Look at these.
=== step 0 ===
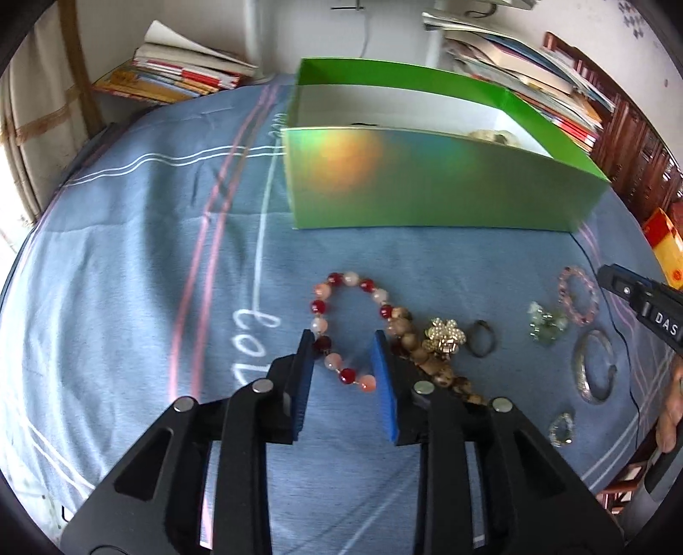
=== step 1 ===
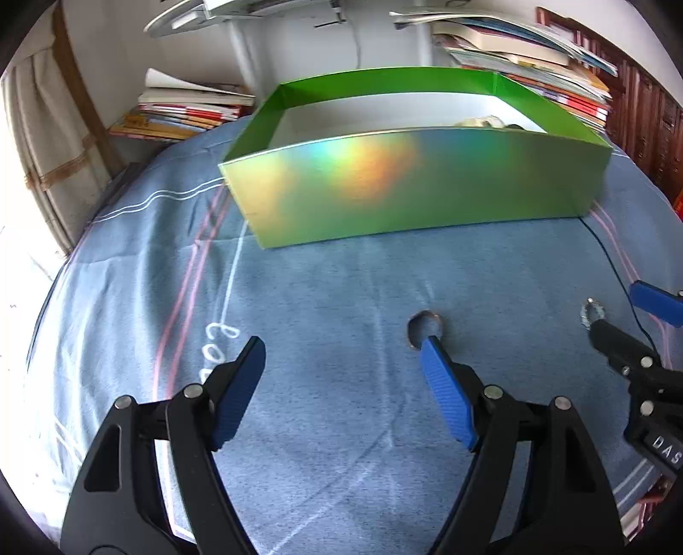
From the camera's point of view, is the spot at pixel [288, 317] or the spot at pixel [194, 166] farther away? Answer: The spot at pixel [194, 166].
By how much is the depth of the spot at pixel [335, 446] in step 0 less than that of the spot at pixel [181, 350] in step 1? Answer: 4.0 centimetres.
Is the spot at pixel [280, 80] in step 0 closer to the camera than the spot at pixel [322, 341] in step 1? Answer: No.
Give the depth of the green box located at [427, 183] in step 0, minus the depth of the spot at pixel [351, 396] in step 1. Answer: 2.7 centimetres.
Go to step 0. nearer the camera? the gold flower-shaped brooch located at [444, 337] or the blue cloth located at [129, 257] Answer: The gold flower-shaped brooch.
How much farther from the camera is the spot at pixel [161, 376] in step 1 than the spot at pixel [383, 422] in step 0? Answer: 2.3 centimetres.
